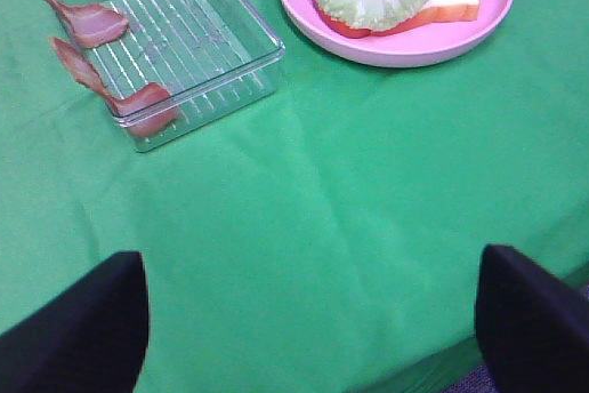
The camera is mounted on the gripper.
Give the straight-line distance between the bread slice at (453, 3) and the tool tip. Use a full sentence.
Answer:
The distance from the fingertips to the bread slice at (453, 3) is 0.411 metres.
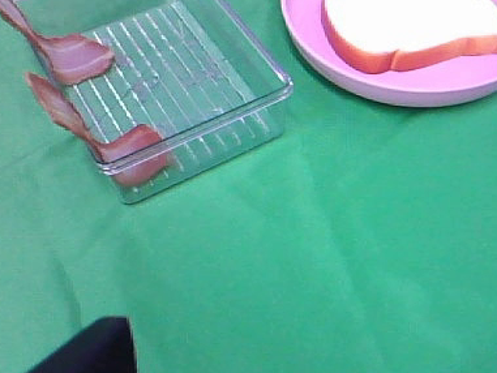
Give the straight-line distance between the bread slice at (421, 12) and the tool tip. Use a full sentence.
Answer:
The distance from the fingertips to the bread slice at (421, 12) is 0.415 metres.
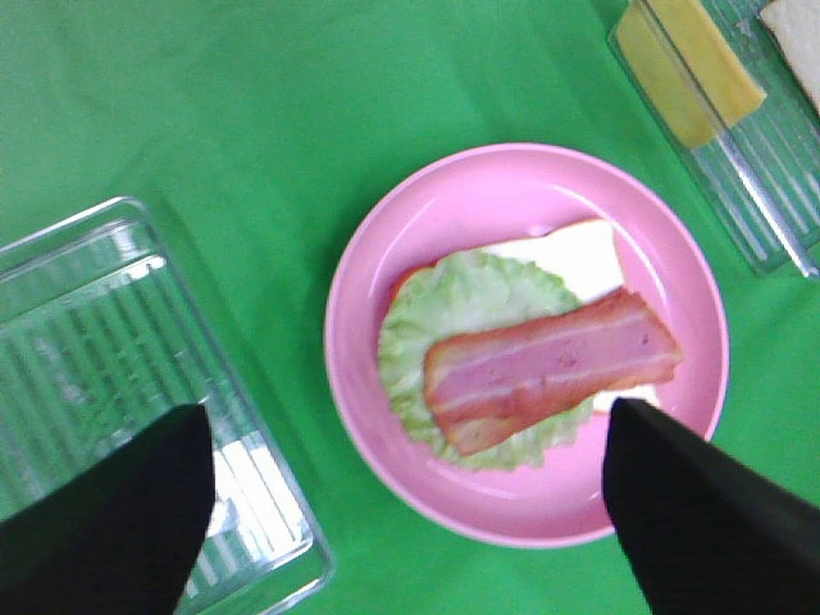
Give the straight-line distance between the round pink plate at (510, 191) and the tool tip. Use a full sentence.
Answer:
The distance from the fingertips to the round pink plate at (510, 191) is 0.246 metres.
